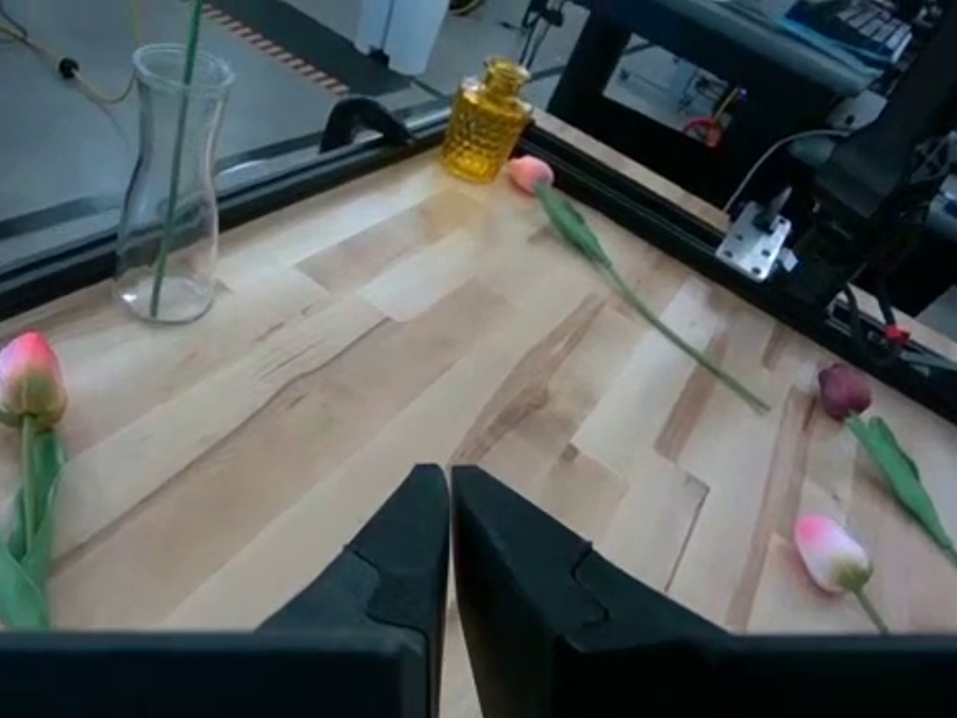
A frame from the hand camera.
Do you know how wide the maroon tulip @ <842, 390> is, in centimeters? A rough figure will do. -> 4 cm.
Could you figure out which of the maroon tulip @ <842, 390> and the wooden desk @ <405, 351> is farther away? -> The maroon tulip.
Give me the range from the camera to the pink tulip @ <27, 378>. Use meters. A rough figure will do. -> 0.30 m.
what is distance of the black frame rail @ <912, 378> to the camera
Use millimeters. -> 581 mm.
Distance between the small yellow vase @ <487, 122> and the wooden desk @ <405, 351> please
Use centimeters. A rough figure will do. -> 28 cm.
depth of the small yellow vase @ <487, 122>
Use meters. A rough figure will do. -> 0.60 m.
